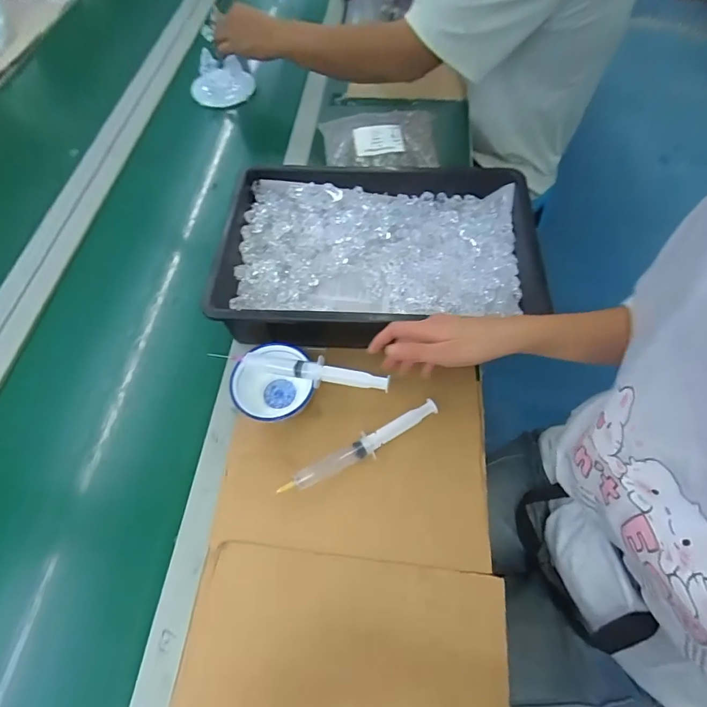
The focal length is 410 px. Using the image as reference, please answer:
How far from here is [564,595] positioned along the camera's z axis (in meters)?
0.480

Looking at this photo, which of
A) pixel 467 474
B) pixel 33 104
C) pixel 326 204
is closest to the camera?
pixel 467 474

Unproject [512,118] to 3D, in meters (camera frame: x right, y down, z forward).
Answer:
(0.291, -0.429, 0.749)

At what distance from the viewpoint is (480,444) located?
1.612 ft

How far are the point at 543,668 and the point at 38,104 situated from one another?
1750 millimetres

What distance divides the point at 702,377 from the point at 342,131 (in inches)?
24.67

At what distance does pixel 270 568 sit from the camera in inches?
16.84

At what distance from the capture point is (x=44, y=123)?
4.050 feet

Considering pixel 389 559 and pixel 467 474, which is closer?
pixel 389 559

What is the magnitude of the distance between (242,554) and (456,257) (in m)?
0.453

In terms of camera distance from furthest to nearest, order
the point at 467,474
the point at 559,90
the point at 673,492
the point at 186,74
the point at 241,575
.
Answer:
1. the point at 186,74
2. the point at 559,90
3. the point at 467,474
4. the point at 241,575
5. the point at 673,492

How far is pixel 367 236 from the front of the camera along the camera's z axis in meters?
0.599

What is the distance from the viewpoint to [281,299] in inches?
22.24

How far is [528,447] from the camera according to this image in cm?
58.5

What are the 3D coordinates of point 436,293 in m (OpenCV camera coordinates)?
(0.112, -0.082, 0.553)

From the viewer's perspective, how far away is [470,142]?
2.517 feet

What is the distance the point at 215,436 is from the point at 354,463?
0.176 meters

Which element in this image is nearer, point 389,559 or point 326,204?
point 389,559

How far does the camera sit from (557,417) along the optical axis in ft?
1.998

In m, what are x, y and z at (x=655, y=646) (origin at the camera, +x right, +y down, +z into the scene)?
(0.291, 0.282, 0.394)

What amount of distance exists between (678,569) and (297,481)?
33.2 centimetres

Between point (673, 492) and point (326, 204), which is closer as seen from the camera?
point (673, 492)

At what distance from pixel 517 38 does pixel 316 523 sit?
721 millimetres
